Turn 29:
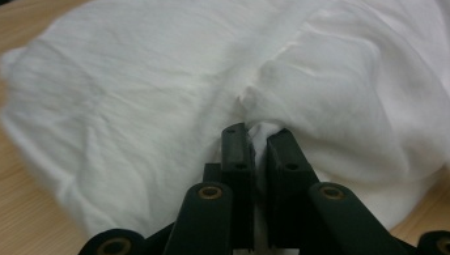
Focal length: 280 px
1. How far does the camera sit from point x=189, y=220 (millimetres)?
62 mm
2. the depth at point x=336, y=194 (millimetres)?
73 mm
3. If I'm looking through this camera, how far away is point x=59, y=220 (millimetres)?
197 mm
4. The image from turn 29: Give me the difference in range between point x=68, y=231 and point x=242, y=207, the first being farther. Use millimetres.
112 mm
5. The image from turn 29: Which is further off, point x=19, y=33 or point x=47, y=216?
point x=19, y=33
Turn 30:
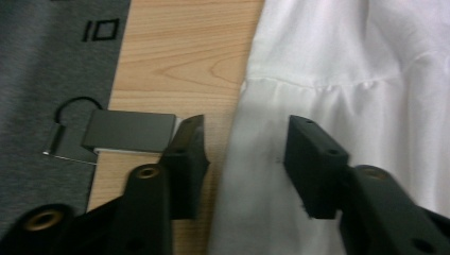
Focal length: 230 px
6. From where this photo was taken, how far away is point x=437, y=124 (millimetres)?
127 mm
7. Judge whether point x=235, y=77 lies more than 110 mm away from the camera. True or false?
true
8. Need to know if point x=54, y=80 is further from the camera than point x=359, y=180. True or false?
true
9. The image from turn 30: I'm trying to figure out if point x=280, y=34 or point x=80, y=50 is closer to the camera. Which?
point x=280, y=34
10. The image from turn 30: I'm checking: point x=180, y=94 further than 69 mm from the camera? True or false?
true
